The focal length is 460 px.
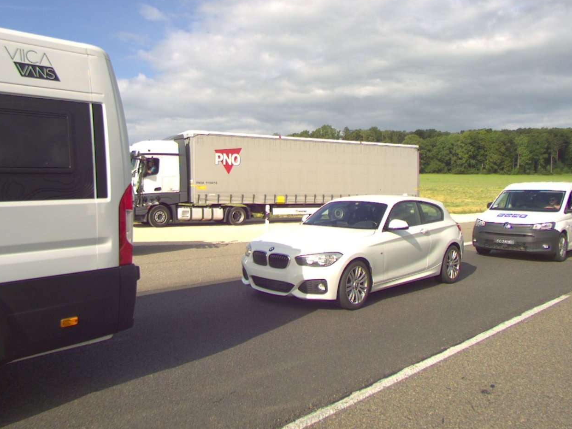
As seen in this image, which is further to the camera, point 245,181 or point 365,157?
point 365,157

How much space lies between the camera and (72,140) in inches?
116

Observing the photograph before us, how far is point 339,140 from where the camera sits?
23661 mm

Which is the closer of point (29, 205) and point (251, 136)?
point (29, 205)

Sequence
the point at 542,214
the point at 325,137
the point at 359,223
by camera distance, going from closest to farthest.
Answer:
the point at 359,223 < the point at 542,214 < the point at 325,137

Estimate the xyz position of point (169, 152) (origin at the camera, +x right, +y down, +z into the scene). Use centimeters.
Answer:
(-500, -254, 1908)

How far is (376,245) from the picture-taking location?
625 centimetres

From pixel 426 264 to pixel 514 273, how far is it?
266 centimetres

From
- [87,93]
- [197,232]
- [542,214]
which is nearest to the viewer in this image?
[87,93]

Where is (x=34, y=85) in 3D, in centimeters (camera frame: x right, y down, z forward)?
(-166, -82, 284)

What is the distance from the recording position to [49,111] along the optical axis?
287 cm

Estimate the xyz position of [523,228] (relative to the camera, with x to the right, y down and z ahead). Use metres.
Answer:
(5.16, 0.27, 10.61)

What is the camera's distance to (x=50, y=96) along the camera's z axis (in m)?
2.92

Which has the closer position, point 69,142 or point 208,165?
point 69,142

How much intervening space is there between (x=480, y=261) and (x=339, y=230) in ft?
16.7

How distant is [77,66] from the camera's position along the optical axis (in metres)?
3.06

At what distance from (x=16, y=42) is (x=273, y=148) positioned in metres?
19.0

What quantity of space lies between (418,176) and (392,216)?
2035 cm

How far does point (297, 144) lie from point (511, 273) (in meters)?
14.7

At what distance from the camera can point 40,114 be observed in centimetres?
281

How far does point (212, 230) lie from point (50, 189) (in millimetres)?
14704

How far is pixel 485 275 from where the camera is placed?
337 inches

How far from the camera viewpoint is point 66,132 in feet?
9.58
